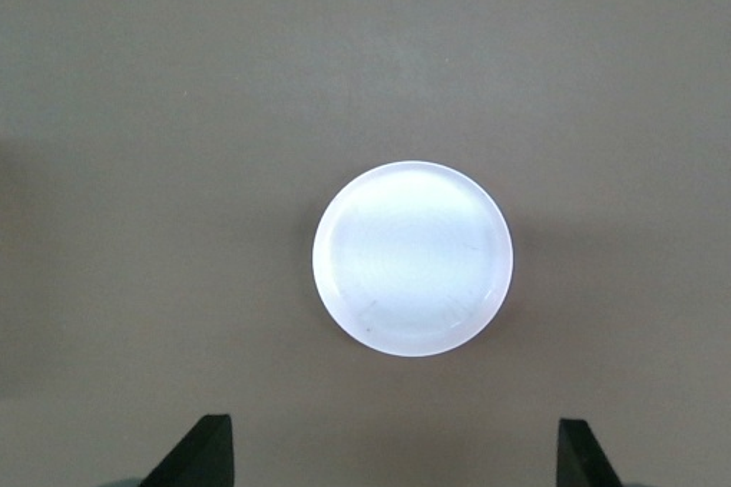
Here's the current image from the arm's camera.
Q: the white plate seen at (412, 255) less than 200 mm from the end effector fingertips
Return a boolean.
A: false
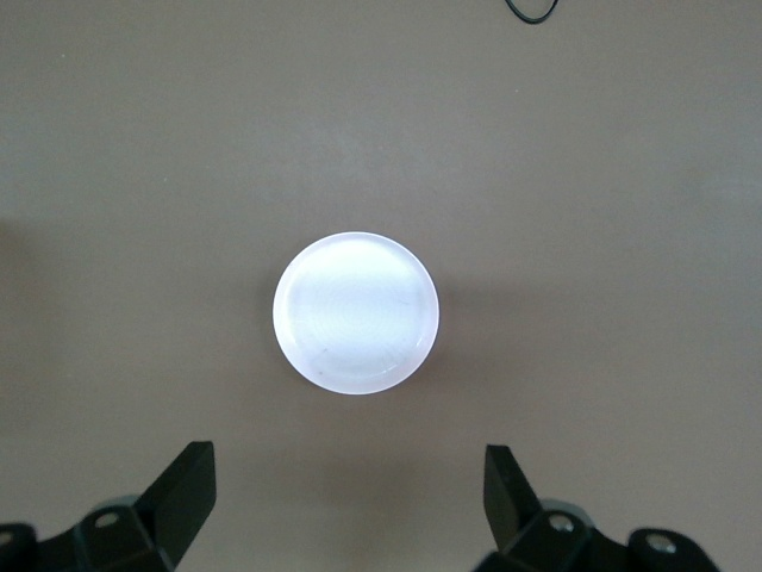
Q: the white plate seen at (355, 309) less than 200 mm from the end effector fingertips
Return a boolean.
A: false
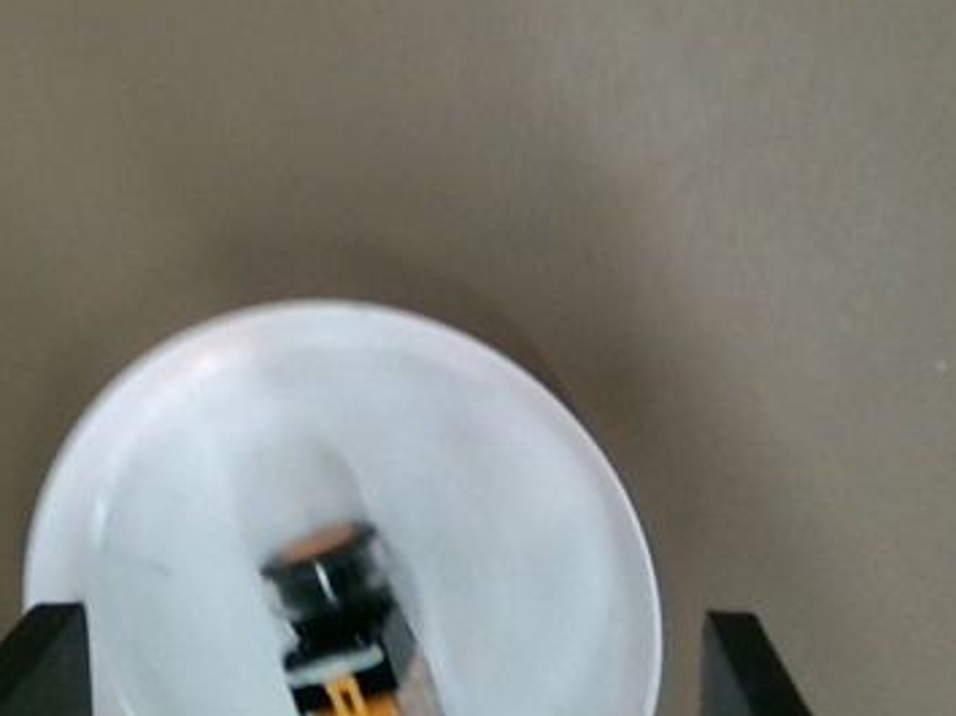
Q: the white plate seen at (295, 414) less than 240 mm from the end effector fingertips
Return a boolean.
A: true
